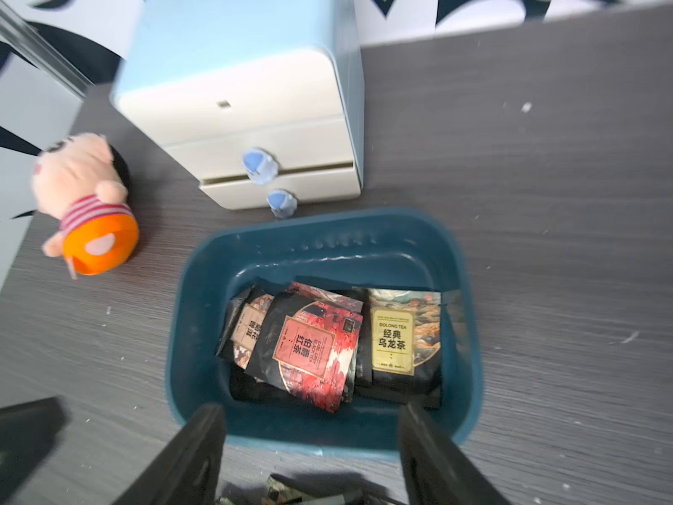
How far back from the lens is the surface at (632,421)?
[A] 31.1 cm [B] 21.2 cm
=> B
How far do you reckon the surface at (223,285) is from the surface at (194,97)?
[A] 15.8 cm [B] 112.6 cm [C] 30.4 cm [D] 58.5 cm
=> A
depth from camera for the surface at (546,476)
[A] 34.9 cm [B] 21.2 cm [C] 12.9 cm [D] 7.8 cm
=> B
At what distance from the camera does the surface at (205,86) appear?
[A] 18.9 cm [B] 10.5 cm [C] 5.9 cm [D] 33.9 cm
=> A
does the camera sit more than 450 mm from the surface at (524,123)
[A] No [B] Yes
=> A
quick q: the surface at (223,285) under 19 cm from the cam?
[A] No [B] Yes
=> A
